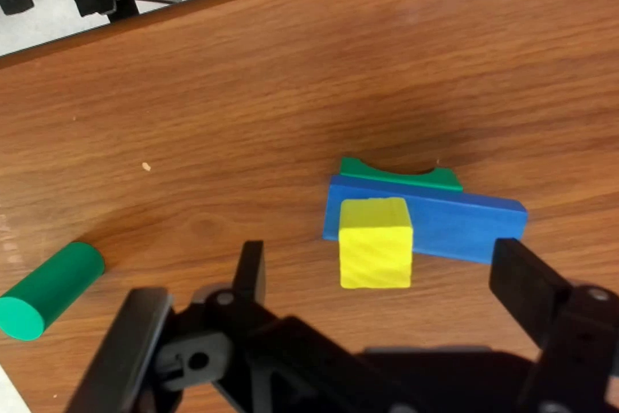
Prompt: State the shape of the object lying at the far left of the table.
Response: It is a cylinder.

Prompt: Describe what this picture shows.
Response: A black gripper is positioned over a wooden table holding a few toy blocks in yellow, blue and green.

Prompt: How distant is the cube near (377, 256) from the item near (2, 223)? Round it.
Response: They're about 25cm apart.

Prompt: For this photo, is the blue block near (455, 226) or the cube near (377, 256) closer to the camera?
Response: The cube, it seems.

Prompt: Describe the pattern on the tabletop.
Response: The tabletop has a brown wood-grain pattern with darker streaks running across it.

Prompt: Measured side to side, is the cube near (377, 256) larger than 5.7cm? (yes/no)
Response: no

